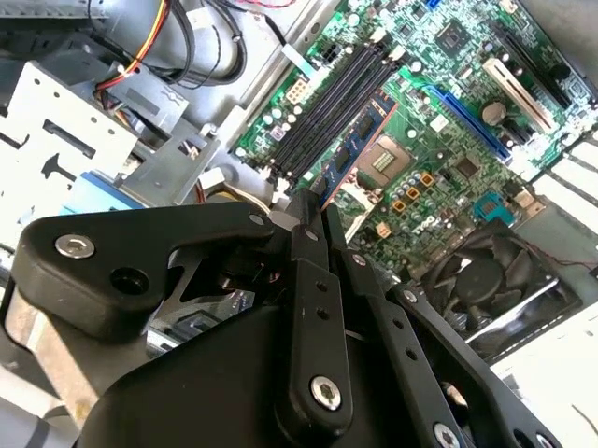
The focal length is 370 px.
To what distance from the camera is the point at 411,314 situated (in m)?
0.108

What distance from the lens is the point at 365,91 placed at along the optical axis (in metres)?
0.317

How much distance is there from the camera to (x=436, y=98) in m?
0.323

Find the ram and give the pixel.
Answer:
(360, 139)

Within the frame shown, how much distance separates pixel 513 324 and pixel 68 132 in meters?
0.314

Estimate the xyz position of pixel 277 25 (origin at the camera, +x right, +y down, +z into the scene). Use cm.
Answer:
(-1.7, -16.5, 30.6)

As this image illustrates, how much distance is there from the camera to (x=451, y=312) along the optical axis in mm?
305

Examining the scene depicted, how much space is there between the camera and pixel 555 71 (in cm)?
30.6

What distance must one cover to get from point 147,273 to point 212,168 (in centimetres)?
28.4

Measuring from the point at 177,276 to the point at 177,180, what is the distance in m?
0.183

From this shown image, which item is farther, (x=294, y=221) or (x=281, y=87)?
(x=281, y=87)

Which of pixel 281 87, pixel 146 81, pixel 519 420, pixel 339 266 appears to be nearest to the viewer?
pixel 519 420

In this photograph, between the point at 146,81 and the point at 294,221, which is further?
the point at 146,81

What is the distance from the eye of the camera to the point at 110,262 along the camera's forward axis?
7.1cm

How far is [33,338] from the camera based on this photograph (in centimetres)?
6.8

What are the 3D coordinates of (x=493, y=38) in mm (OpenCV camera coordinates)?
(160, -151, 300)

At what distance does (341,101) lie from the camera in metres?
0.322

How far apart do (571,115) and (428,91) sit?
0.133m
